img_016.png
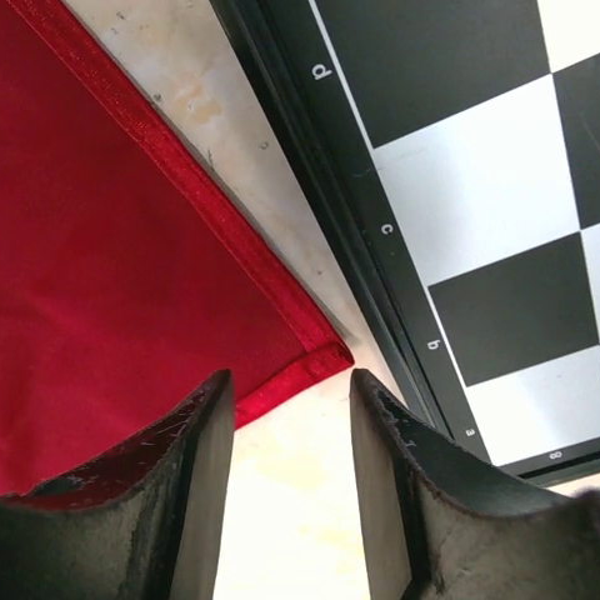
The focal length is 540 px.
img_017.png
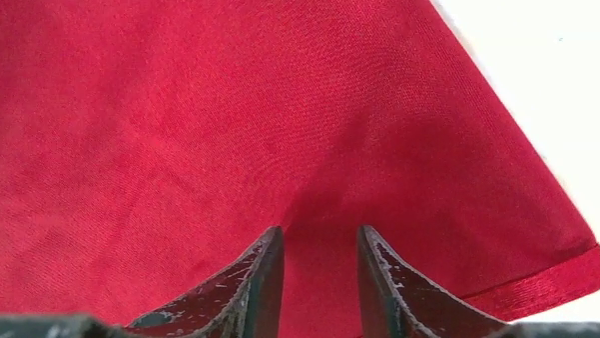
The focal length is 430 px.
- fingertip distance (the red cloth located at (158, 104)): 72 mm.
